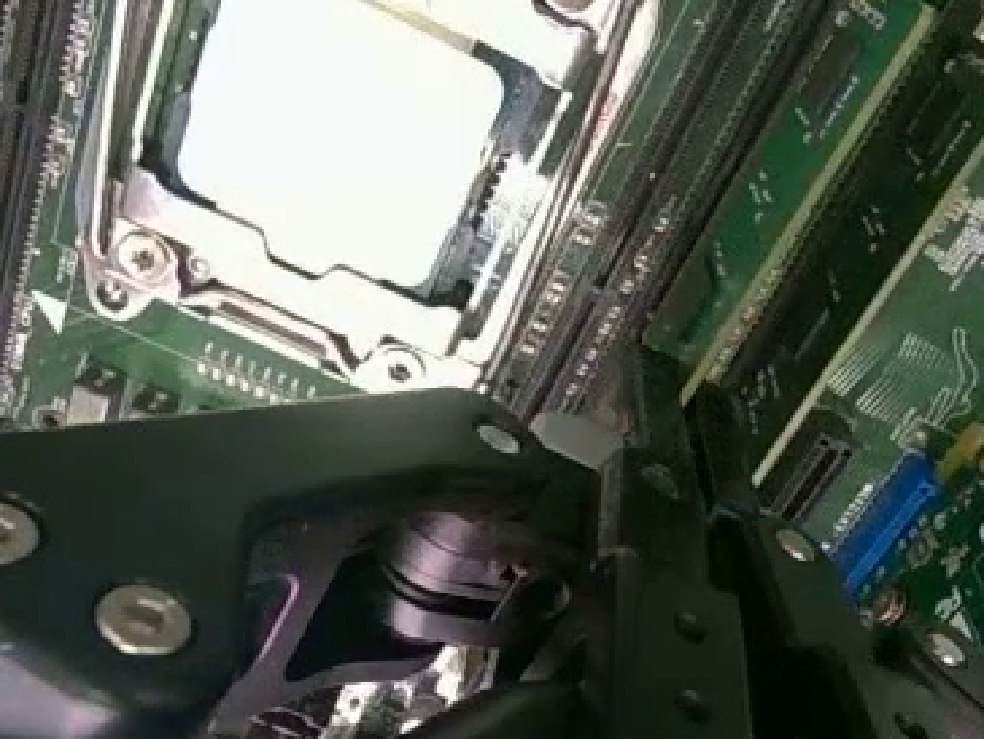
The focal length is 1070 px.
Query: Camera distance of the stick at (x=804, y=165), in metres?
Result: 0.154 m.
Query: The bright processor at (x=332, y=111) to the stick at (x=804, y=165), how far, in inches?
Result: 2.8 in.
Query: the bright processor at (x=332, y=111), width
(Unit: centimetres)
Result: 4.4 cm.
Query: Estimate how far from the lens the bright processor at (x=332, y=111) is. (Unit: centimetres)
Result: 16.1 cm.
